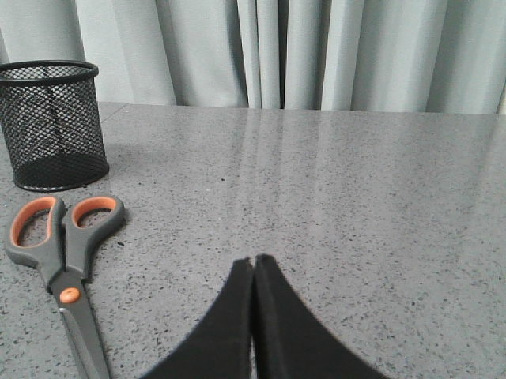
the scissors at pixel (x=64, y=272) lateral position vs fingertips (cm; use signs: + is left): 11.4
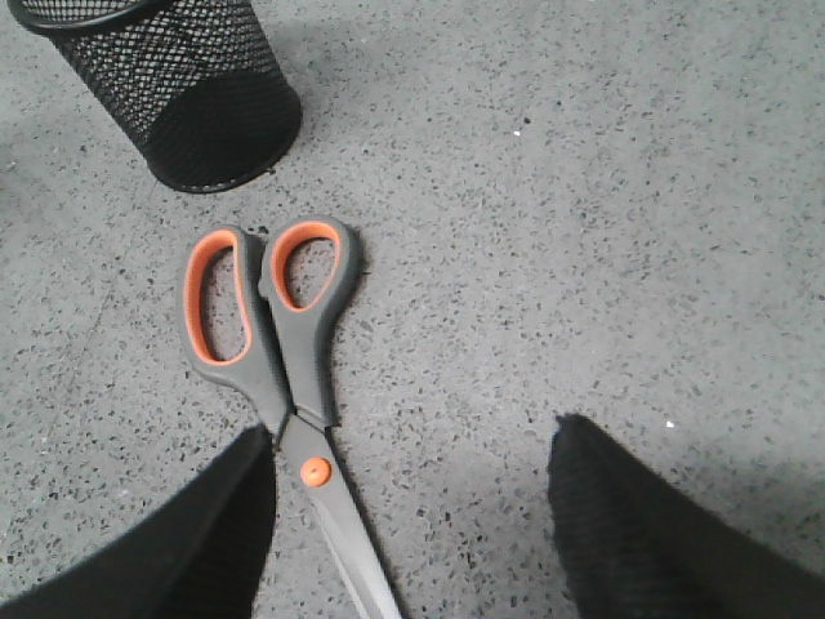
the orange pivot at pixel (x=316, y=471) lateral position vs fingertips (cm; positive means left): 3.4
